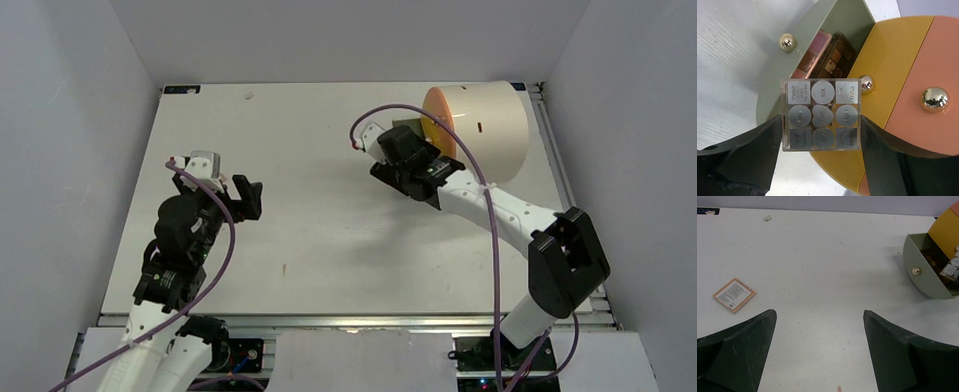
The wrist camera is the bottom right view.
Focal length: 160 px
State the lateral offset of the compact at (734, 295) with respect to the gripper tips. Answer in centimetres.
Probably 21.3 centimetres to the left.
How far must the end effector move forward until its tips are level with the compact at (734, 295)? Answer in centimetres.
The compact at (734, 295): 16.0 centimetres.
